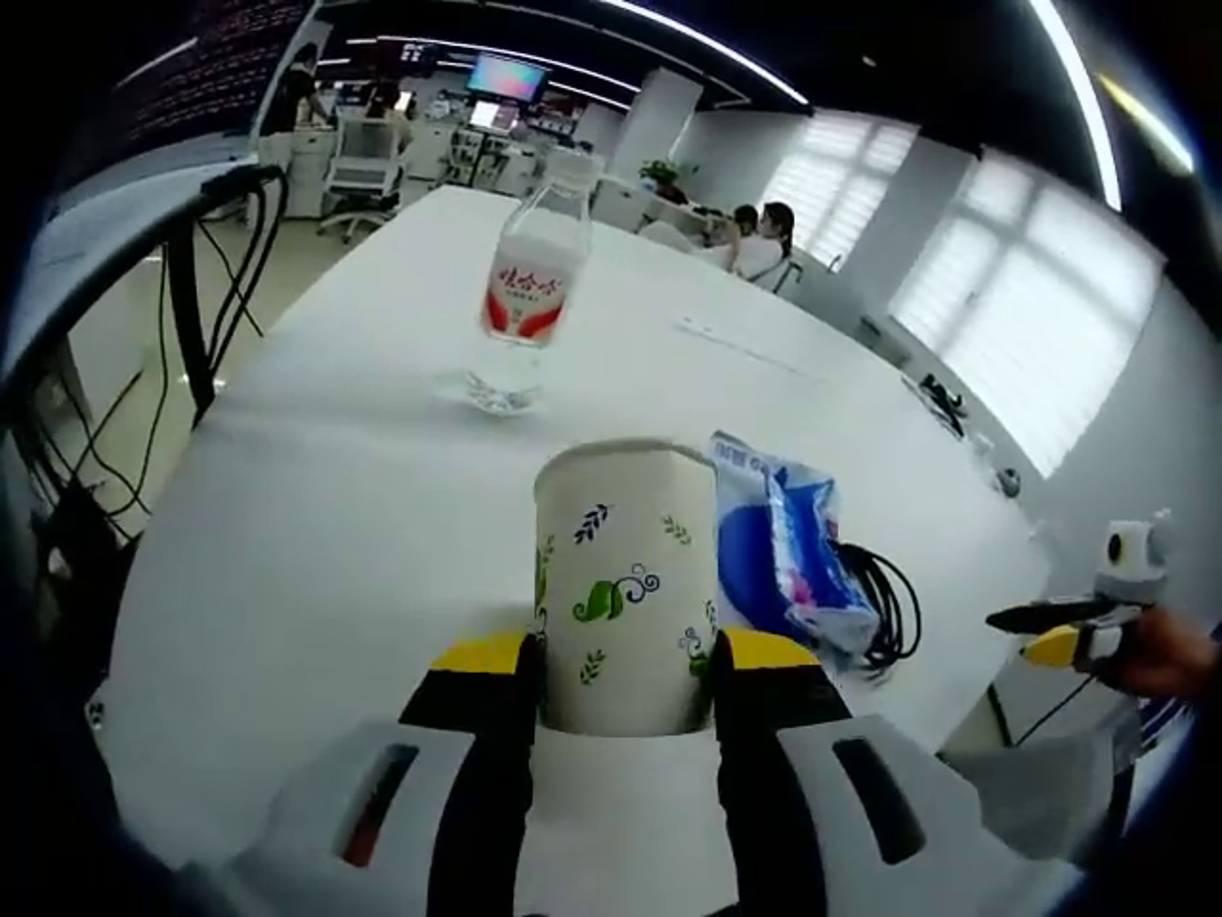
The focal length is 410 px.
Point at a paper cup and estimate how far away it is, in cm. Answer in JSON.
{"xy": [625, 558], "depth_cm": 10.0}
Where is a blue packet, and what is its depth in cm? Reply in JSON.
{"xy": [783, 574], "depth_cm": 22.2}
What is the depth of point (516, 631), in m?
0.173
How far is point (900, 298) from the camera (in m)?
2.375
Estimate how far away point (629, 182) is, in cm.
295.7
